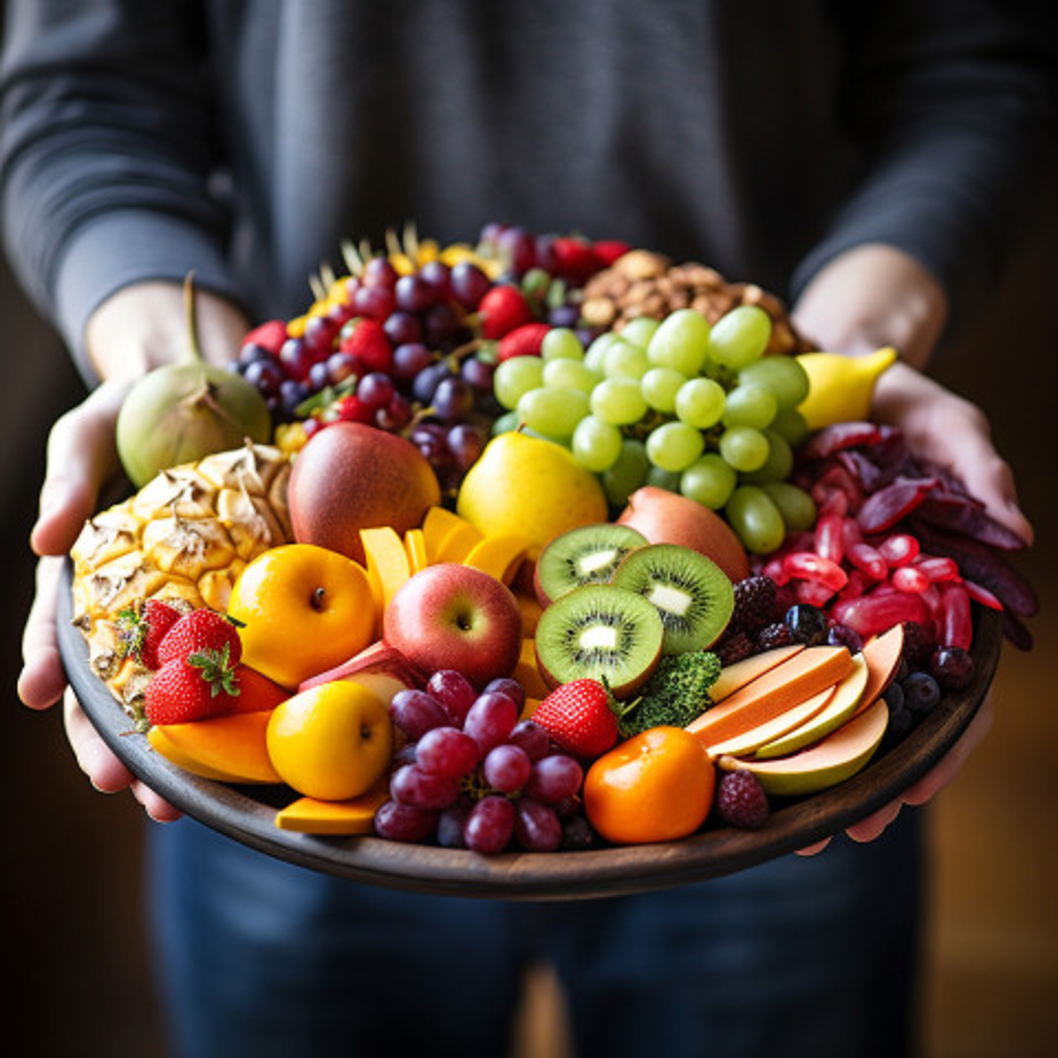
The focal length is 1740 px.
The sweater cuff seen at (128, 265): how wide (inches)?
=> 4 inches.
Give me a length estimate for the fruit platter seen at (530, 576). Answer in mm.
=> 412 millimetres.
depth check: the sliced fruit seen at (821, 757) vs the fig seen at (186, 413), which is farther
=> The fig.
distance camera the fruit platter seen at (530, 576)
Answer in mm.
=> 791 millimetres.
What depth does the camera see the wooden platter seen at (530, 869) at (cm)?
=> 64 centimetres.
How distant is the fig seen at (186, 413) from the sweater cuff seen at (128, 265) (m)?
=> 0.17 metres.
